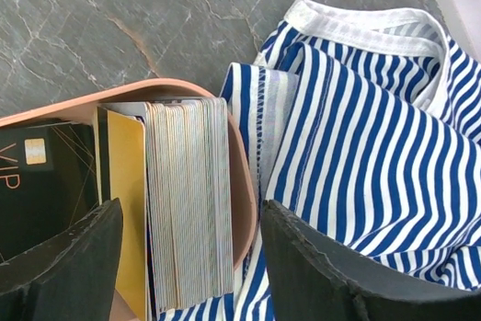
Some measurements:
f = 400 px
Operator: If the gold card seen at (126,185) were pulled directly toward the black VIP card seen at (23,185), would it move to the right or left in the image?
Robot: Left
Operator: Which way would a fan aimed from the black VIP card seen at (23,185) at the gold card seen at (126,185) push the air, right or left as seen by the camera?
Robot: Right
